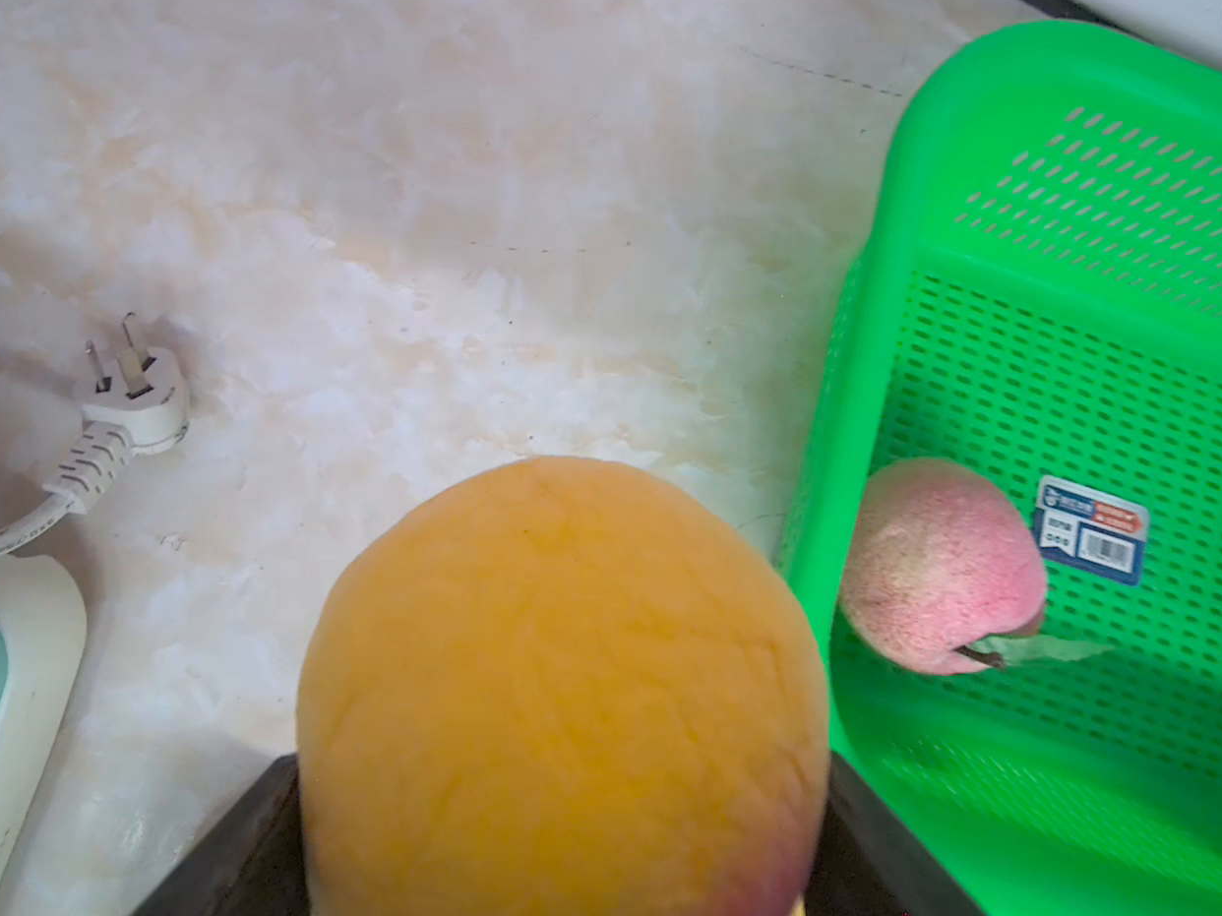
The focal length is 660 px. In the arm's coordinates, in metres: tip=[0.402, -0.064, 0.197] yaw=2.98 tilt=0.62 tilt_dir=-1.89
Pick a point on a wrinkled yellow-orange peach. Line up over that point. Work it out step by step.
Wrinkled yellow-orange peach: pixel (563, 696)
Spot straight below the gripper: (547, 795)
Gap right in the picture: about -0.001 m
Gap up in the picture: about 0.019 m
Picture right, in the arm's axes = (cos(yaw), sin(yaw)) = (cos(2.98), sin(2.98)) = (-0.987, 0.161)
Picture up, in the arm's axes = (-sin(yaw), cos(yaw)) = (-0.161, -0.987)
Move = gap right * picture right + gap up * picture up = -0.001 * (-0.987, 0.161) + 0.019 * (-0.161, -0.987) = (-0.002, -0.019) m
Target = tip + move = (0.402, -0.064) + (-0.002, -0.019) = (0.400, -0.083) m
Length of the move = sqrt((-0.002)^2 + (-0.019)^2) = 0.019 m
Lined up to begin with (within 0.02 m)? 0.019 < 0.02, so yes
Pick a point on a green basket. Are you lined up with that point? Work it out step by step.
Green basket: pixel (1166, 293)
Spot straight below the gripper: (547, 795)
Gap right in the picture: about 0.295 m
Gap up in the picture: about 0.129 m
Picture right, in the arm's axes = (cos(yaw), sin(yaw)) = (cos(2.98), sin(2.98)) = (-0.987, 0.161)
Picture up, in the arm's axes = (-sin(yaw), cos(yaw)) = (-0.161, -0.987)
Move = gap right * picture right + gap up * picture up = 0.295 * (-0.987, 0.161) + 0.129 * (-0.161, -0.987) = (-0.312, -0.080) m
Target = tip + move = (0.402, -0.064) + (-0.312, -0.080) = (0.090, -0.144) m
Length of the move = sqrt((-0.312)^2 + (-0.080)^2) = 0.322 m
Lined up (within 0.02 m)? 0.322 >= 0.02, so no
